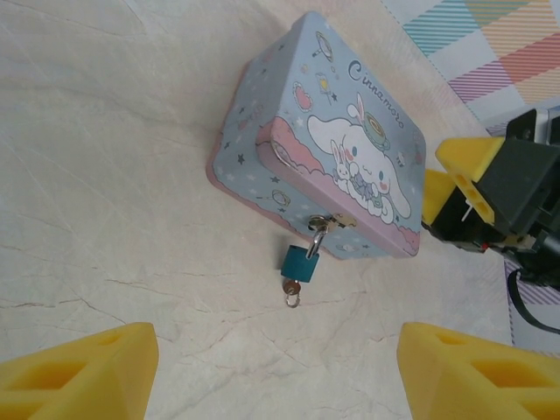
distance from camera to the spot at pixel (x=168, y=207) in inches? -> Approximately 8.8 inches.
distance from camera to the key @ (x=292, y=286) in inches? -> Approximately 11.0 inches.
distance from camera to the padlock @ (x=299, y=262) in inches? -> Approximately 10.5 inches.
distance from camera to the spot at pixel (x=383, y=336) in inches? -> Approximately 14.2 inches.
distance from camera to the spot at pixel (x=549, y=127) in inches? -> Approximately 10.9 inches.
